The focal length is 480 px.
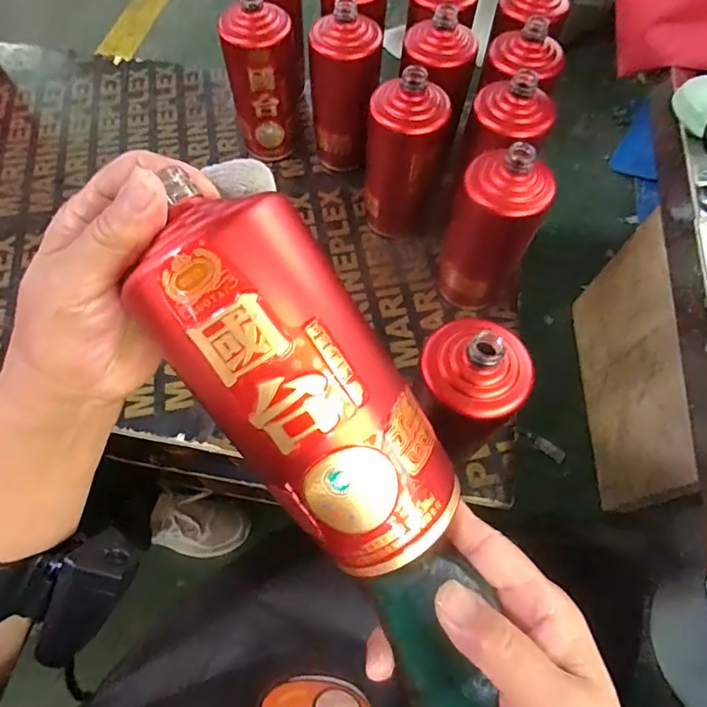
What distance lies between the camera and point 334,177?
0.67 m

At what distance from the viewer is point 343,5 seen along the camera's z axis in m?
0.52

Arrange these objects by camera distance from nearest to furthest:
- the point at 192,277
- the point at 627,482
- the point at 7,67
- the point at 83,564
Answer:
the point at 192,277, the point at 83,564, the point at 7,67, the point at 627,482

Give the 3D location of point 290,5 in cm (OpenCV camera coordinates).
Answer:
(-8.2, -45.0, 62.7)

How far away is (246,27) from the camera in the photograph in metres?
0.54

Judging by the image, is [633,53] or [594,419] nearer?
[633,53]

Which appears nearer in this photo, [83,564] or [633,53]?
[83,564]

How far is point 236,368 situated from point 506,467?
0.38 metres

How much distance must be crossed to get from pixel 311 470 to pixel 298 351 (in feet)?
0.16

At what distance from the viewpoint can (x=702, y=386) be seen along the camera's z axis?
0.38 meters

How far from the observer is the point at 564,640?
0.20 m

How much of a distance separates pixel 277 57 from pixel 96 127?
0.32m

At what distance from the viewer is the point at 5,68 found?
29.92 inches

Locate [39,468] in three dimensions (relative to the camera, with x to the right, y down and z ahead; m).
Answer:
(-0.150, 0.055, 0.228)

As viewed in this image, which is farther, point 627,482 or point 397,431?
point 627,482

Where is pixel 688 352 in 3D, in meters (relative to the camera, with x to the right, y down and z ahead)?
(0.274, -0.001, 0.400)

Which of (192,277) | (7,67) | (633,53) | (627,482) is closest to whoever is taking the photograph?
(192,277)

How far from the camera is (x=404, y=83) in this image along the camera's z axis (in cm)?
47.3

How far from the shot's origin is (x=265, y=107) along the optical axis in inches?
23.50

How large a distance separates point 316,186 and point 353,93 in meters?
0.12

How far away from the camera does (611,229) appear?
1305 millimetres

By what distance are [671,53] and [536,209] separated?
0.26 m

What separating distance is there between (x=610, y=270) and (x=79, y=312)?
104.5cm
